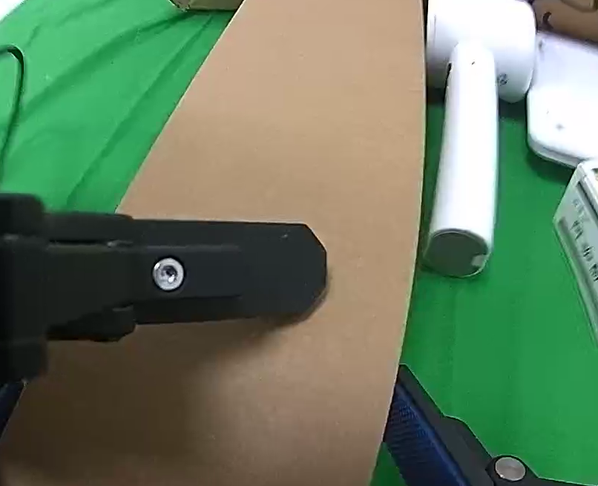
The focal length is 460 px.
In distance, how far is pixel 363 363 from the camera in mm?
98

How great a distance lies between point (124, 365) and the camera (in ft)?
0.30

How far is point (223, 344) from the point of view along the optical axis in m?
0.10

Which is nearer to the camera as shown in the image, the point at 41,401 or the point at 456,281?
the point at 41,401

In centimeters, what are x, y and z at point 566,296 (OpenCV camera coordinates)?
(11.0, 2.1, 15.9)

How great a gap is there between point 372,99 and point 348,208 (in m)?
0.04

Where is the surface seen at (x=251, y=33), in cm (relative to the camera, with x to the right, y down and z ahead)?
(-1.5, -7.6, 15.3)

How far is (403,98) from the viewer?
13.8 cm

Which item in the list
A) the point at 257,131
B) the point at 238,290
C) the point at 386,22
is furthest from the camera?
the point at 386,22

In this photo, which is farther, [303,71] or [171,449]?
[303,71]

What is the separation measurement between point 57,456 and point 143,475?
20 mm

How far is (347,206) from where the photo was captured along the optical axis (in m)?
0.12

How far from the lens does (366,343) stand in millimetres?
100

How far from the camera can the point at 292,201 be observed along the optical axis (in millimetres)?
115

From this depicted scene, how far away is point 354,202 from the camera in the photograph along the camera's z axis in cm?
11.6

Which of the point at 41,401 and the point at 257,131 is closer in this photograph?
the point at 41,401

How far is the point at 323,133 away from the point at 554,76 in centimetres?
15.9

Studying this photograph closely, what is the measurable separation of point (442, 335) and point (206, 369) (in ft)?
0.31

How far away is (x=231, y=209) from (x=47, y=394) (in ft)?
0.21

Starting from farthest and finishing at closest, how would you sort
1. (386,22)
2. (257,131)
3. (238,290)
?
(386,22), (257,131), (238,290)

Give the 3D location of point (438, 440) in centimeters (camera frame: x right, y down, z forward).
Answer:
(3.1, 4.0, 8.5)

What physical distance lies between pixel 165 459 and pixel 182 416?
1.0 cm

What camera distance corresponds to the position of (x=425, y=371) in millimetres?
150
